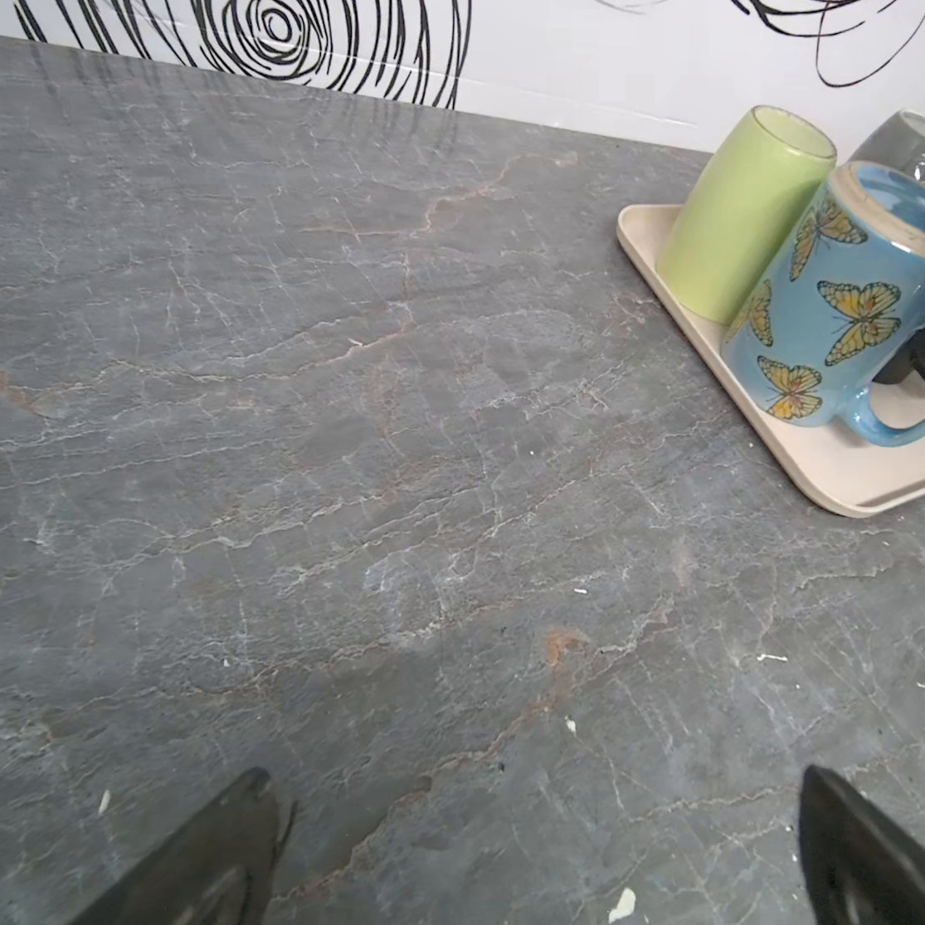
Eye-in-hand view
Robot gripper question: is the tray seen at (858, 478) more than 10 cm from the fingertips in a straight line? -> Yes
In a straight line, is the glossy blue mug seen at (874, 256) more than 66 cm from where the gripper's fingertips are? -> No
Is my hand over to the left of the matte lime-green mug seen at (770, 167)? -> Yes
To avoid the matte lime-green mug seen at (770, 167), does the gripper need to move down or up in the image? -> down
